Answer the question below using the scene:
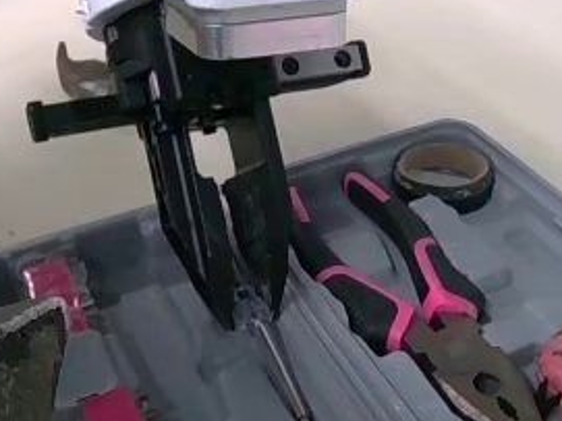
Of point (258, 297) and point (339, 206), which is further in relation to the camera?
point (339, 206)

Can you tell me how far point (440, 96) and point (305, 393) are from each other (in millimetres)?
221

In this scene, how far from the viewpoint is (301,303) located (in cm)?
28.7

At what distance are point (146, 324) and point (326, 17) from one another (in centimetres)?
13.7

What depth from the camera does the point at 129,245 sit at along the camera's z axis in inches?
12.89

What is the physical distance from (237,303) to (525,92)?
0.752 feet

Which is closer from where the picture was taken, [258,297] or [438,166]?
[258,297]

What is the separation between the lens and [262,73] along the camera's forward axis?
257mm

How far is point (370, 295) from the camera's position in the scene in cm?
28.7

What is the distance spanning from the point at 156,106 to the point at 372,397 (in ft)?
0.371

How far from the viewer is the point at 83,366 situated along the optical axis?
267 mm

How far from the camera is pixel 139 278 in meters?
0.317

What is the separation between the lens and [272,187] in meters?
0.268

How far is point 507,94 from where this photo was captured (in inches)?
16.96

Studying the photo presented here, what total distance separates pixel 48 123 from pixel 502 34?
312 millimetres

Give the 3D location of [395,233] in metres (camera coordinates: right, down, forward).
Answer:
(0.044, 0.009, 0.318)

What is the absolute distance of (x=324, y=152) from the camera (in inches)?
14.02

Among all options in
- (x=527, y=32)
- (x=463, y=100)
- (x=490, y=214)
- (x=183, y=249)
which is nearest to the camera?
(x=183, y=249)

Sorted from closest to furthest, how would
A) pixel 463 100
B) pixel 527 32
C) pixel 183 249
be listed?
pixel 183 249 → pixel 463 100 → pixel 527 32

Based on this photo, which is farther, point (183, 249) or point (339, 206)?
point (339, 206)

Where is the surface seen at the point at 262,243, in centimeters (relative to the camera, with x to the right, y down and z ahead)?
(-0.6, 1.1, 27.2)

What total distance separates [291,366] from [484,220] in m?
0.112

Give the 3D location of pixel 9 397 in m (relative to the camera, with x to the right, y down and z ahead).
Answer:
(-0.027, 0.019, 0.080)
